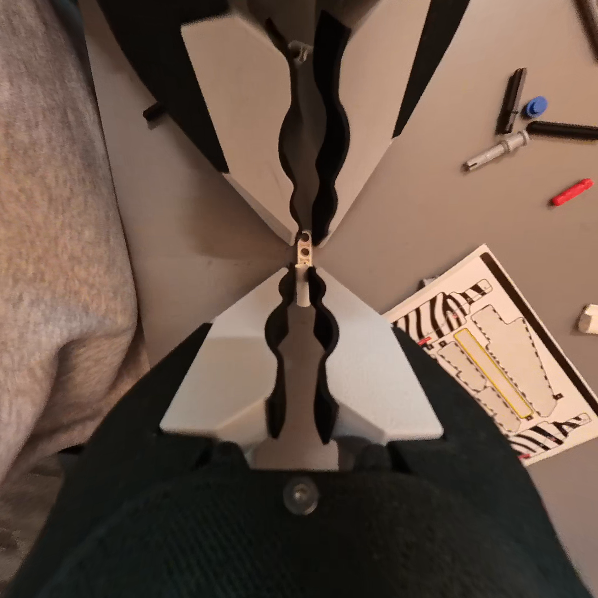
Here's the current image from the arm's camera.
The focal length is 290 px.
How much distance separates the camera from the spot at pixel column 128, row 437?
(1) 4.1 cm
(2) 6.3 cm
(2)
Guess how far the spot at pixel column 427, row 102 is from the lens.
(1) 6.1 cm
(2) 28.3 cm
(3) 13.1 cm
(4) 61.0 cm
(3)
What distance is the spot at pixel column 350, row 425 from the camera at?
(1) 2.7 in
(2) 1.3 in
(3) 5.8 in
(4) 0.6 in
(1)
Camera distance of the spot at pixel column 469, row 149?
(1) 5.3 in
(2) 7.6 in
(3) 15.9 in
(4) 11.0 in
(1)
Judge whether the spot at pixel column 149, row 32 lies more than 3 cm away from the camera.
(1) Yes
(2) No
(1)
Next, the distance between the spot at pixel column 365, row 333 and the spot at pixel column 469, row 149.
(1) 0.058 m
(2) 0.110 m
(2)
